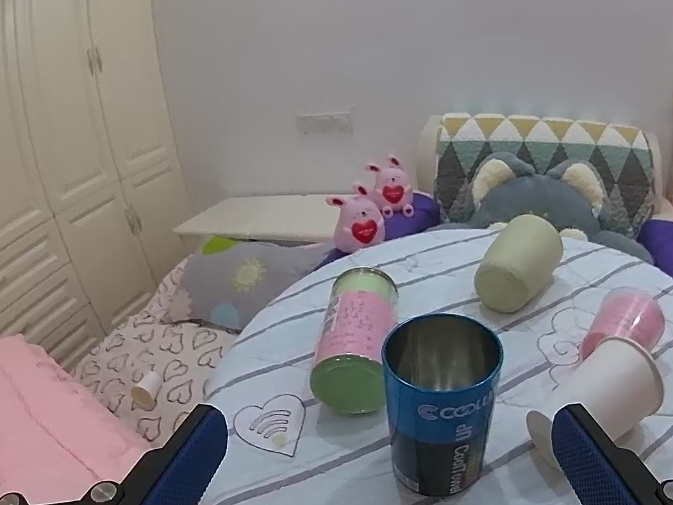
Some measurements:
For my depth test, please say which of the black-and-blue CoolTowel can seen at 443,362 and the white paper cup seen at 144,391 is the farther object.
The white paper cup is more distant.
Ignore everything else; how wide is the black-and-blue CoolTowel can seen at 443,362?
Looks like 59 millimeters.
